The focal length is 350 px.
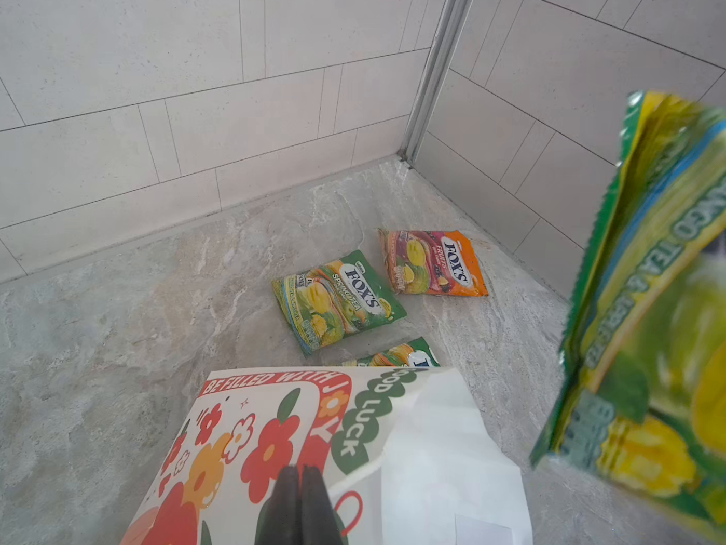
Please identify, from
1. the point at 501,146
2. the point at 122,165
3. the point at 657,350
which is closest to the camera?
the point at 657,350

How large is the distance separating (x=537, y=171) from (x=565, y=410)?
2.043 ft

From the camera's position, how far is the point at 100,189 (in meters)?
0.466

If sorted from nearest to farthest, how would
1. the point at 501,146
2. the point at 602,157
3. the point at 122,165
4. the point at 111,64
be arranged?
1. the point at 111,64
2. the point at 122,165
3. the point at 602,157
4. the point at 501,146

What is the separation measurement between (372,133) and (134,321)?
22.85 inches

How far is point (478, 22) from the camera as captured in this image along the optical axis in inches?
26.22

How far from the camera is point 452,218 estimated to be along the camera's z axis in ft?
2.368

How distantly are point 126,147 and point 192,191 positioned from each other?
5.07 inches

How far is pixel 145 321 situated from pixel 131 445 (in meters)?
0.160

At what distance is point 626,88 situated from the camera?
1.825 feet

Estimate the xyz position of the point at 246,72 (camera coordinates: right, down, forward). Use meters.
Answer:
(-0.180, -0.282, 0.509)

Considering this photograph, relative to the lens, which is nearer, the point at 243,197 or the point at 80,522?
the point at 80,522

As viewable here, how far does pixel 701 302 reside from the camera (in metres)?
0.109

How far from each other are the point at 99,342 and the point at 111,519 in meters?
0.207

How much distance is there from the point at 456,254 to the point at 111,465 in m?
0.564

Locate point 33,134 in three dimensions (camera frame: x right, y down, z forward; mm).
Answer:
(-415, -165, 373)

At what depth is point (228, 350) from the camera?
0.450m

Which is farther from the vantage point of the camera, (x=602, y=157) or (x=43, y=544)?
(x=602, y=157)

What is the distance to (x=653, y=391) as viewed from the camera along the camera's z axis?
0.117 m

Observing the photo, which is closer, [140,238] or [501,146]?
[140,238]

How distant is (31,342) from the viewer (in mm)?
390

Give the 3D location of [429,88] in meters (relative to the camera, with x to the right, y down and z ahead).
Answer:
(0.126, -0.348, 0.757)

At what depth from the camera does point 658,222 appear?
0.116 meters
